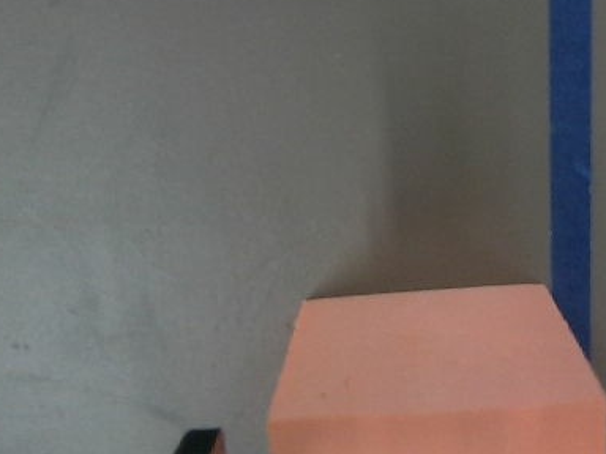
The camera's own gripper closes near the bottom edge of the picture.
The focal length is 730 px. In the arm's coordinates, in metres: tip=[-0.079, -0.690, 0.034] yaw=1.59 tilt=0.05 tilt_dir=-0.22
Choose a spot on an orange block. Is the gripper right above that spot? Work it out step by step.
Orange block: pixel (439, 415)
Going straight down, the gripper lands at: (439, 444)
Error right in the picture ≈ -0.001 m
Error up in the picture ≈ 0.021 m
Picture right, in the arm's axes = (cos(yaw), sin(yaw)) = (cos(1.59), sin(1.59)) = (-0.019, 1.000)
Picture up, in the arm's axes = (-sin(yaw), cos(yaw)) = (-1.000, -0.019)
Move = error right × picture right + error up × picture up = -0.001 × (-0.019, 1.000) + 0.021 × (-1.000, -0.019) = (-0.021, -0.001) m
Goal = tip + move = (-0.079, -0.690) + (-0.021, -0.001) = (-0.100, -0.691) m
Distance to move = √((-0.021)² + (-0.001)²) = 0.021 m
Lined up (within 0.02 m)? 0.021 ≥ 0.02, so no
